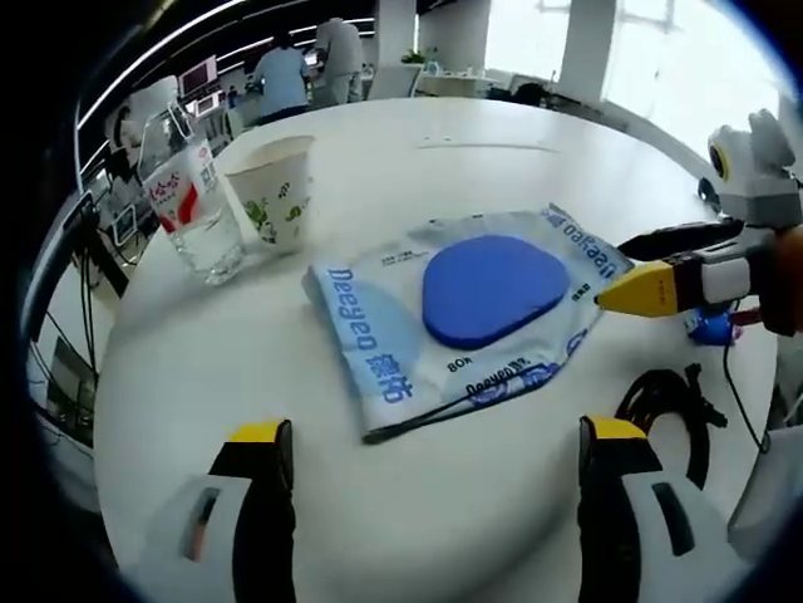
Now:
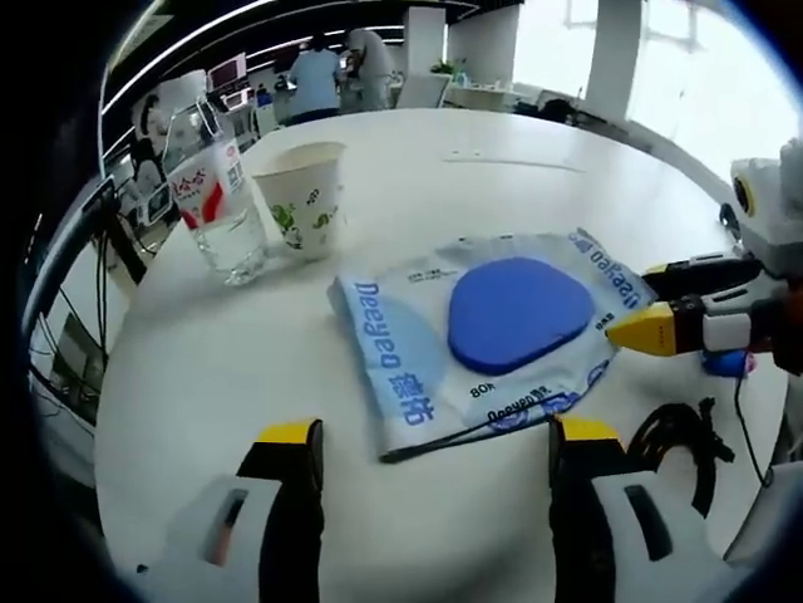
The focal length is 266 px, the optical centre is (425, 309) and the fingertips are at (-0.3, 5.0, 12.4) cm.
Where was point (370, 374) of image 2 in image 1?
[347, 356]
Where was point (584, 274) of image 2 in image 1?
[557, 248]
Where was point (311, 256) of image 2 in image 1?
[286, 250]
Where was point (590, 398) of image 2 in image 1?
[570, 368]
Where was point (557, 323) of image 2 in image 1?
[532, 296]
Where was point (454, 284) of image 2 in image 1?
[426, 264]
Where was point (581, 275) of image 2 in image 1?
[555, 249]
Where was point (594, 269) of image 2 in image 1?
[567, 242]
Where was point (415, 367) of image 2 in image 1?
[391, 347]
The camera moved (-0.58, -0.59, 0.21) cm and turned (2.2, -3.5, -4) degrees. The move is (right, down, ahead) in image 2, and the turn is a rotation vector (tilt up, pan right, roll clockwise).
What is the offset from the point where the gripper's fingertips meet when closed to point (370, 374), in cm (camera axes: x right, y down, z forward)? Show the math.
Same point in image 1: (347, 356)
Lens distortion: small
Without the rotation = (347, 356) rotated by (-2.2, 3.5, 4) degrees = (360, 361)
Parallax in y = 361 - 374 = -13 px
Pixels from centre = 361 - 309 = 52 px
Depth = (focal length * move down - pixels from centre * move ahead) / parallax = (266 * (-0.59) - 52 * 0.21) / (-13) = (-156.94 - 10.92) / (-13) = -167.86 / (-13) = 12.9 cm
Right of the camera: about -2.7 cm
Down from the camera: about 3.3 cm
Offset = (right, down, depth) - fingertips = (-2.7, 3.3, 12.9) - (-0.3, 5.0, 12.4) = (-2.4, -1.7, 0.5) cm
Is that point where the fingertips would close? maybe
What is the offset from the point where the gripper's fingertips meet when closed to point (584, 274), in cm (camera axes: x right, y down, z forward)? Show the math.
Same point in image 1: (557, 248)
Lens distortion: too large to triangulate
Depth: about 18.3 cm
Right of the camera: about 12.6 cm
Down from the camera: about -2.8 cm
Offset = (right, down, depth) - fingertips = (12.6, -2.8, 18.3) - (-0.3, 5.0, 12.4) = (12.9, -7.8, 5.9) cm
Is that point where the fingertips would close? no
